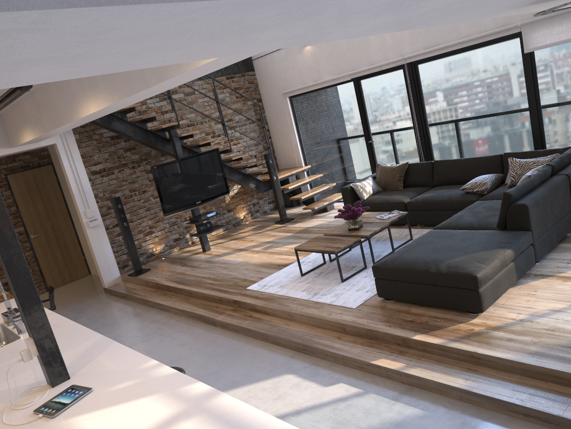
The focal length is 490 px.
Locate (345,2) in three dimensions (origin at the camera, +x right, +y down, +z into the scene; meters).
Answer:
(0.14, -0.52, 1.18)

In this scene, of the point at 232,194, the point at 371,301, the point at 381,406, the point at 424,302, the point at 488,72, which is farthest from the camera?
the point at 232,194

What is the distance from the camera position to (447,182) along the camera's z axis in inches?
259

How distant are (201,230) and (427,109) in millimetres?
3818

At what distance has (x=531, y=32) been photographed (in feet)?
18.9

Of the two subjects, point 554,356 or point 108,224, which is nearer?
point 554,356

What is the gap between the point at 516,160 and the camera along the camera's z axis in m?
5.64

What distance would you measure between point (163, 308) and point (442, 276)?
12.1ft

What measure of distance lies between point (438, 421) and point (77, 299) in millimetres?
6277

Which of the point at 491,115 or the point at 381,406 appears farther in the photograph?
the point at 491,115

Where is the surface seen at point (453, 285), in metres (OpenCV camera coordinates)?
(1.30, 0.49, 3.82)

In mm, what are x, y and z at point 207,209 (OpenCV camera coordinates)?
(-1387, -219, 8755)

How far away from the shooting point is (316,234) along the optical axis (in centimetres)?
723

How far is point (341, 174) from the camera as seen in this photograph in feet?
28.8

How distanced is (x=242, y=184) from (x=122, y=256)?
92.2 inches

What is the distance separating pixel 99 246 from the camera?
7.51 meters

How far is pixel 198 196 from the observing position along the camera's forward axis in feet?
24.8

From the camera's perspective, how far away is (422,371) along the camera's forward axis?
342 cm

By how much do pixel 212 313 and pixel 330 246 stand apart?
4.93ft

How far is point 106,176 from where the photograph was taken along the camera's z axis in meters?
7.57

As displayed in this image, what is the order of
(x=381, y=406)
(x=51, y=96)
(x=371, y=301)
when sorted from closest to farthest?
(x=381, y=406) < (x=371, y=301) < (x=51, y=96)

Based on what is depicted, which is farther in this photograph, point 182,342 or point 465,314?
point 182,342

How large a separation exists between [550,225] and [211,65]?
3.39 m
